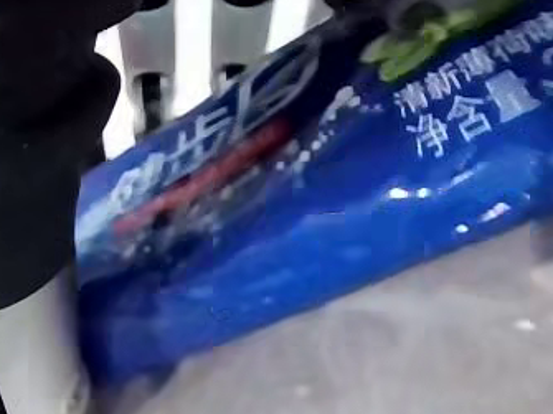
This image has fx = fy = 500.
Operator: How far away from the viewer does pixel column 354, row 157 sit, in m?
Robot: Depth: 0.090 meters.
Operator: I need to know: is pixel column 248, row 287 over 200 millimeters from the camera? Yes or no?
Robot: no
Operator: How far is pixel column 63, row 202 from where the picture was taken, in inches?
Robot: 2.4 inches.
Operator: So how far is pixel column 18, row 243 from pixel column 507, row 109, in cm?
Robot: Around 7.5 centimeters, point to point.
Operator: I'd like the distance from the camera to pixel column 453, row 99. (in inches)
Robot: 3.5 inches or so.
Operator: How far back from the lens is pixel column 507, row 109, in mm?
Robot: Roughly 84 millimeters.
